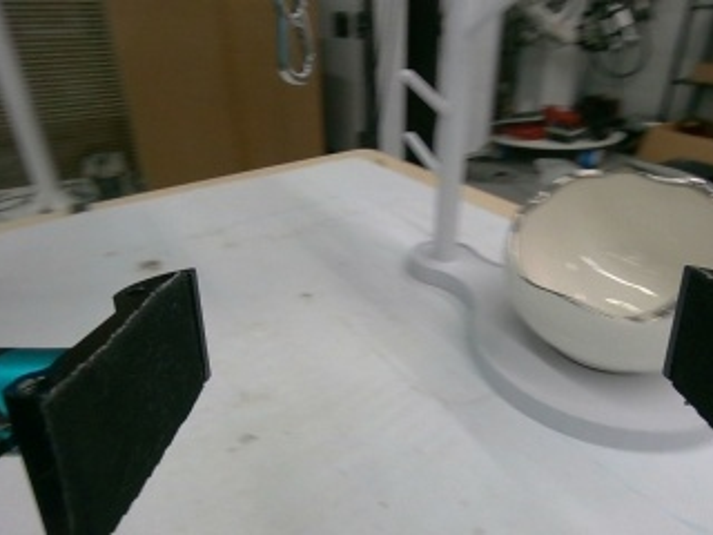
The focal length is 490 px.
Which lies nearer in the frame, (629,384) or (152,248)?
(629,384)

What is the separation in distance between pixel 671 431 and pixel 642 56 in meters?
3.37

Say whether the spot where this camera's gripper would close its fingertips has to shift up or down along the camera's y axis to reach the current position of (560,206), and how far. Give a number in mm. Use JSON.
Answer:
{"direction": "up", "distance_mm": 47}

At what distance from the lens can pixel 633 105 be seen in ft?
9.80

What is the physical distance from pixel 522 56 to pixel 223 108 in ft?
6.32

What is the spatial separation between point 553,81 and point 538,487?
10.178 ft

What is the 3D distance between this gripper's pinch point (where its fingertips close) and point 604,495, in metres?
0.18

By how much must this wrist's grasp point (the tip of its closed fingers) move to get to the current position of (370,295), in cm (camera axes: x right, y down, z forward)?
(-0.3, 1.6, 27.5)

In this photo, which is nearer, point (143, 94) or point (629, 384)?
point (629, 384)

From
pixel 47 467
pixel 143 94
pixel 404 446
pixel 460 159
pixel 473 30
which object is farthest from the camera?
pixel 143 94

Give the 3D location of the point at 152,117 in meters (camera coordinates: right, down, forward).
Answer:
(-0.772, -0.572, 1.876)

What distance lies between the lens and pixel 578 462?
0.24 m

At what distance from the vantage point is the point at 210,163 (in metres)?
2.04

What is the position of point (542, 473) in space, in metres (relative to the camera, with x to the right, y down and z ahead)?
(0.092, 0.102, 0.234)

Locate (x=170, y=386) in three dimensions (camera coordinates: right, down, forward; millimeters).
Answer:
(-30, 19, 79)

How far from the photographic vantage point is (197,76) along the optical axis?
6.139 ft

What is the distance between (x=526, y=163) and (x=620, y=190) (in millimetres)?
2809

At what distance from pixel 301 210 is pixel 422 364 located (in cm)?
28.9

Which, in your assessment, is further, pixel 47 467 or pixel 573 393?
pixel 573 393

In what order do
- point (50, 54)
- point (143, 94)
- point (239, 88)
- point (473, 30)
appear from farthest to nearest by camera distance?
point (50, 54) > point (239, 88) > point (143, 94) > point (473, 30)

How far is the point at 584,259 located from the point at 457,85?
15.1 centimetres

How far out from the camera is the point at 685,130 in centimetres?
231.7

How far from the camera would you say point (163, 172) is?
1.98m

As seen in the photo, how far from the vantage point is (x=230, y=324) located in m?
0.36

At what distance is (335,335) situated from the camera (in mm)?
342

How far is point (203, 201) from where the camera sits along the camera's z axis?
582 mm

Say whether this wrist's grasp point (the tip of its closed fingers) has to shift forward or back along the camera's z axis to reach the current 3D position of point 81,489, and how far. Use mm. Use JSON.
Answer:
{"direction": "back", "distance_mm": 57}
